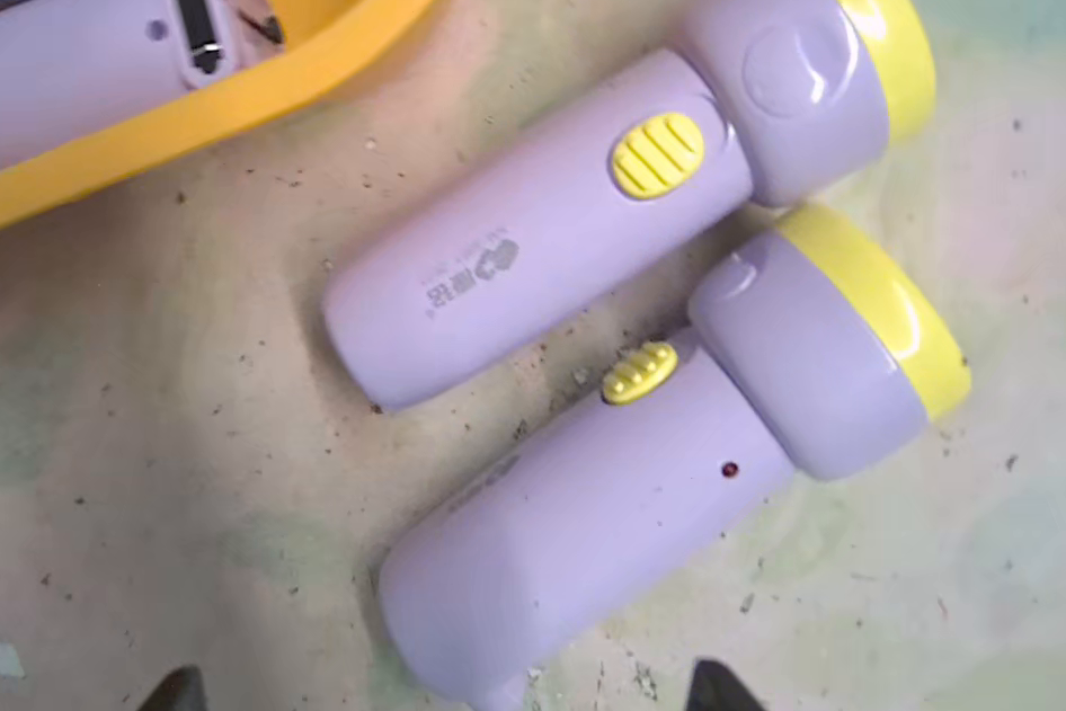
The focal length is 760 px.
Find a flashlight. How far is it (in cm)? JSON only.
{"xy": [810, 369], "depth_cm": 13.5}
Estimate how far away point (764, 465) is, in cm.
14.2
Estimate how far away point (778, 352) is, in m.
0.137
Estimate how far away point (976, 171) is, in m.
0.168
